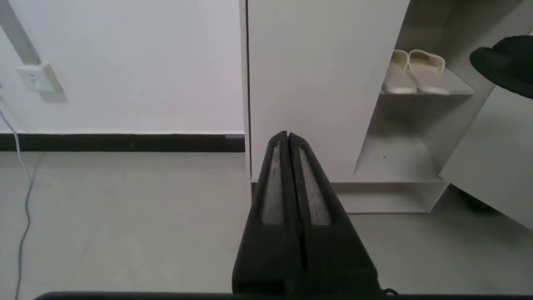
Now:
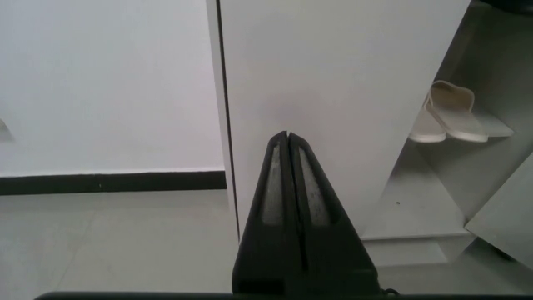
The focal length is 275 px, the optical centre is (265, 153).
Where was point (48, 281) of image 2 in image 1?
[94, 214]
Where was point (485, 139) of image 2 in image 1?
[447, 92]
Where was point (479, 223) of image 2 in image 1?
[448, 168]
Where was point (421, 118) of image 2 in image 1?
[398, 78]
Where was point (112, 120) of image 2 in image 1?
[148, 84]
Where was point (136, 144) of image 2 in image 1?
[166, 107]
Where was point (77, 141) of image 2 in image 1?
[117, 103]
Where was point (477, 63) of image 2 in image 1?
[450, 38]
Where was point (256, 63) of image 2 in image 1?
[274, 18]
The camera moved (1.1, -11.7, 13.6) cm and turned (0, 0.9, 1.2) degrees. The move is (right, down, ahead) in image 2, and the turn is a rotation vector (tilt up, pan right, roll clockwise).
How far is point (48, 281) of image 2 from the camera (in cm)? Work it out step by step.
Same point in image 1: (94, 214)
Lens distortion: small
Corrected for the turn = (94, 214) rotated by (0, -0.9, -1.2) degrees = (89, 218)
Shift in y = 218 - 281 = -63 px
Pixels from centre = 218 - 153 = 65 px
Depth = (focal length * move down - pixels from centre * move ahead) / shift = (275 * (-11.7) - 65 * 13.6) / (-63) = (-3217.5 - 884) / (-63) = -4101.5 / (-63) = 65.1 cm
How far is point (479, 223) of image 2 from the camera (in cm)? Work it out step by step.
Same point in image 1: (448, 168)
Lens distortion: small
Corrected for the turn = (448, 168) rotated by (0, -0.9, -1.2) degrees = (442, 164)
Shift in y = 164 - 223 = -59 px
Pixels from centre = 164 - 153 = 11 px
Depth = (focal length * move down - pixels from centre * move ahead) / shift = (275 * (-11.7) - 11 * 13.6) / (-59) = (-3217.5 - 149.6) / (-59) = -3367.1 / (-59) = 57.1 cm
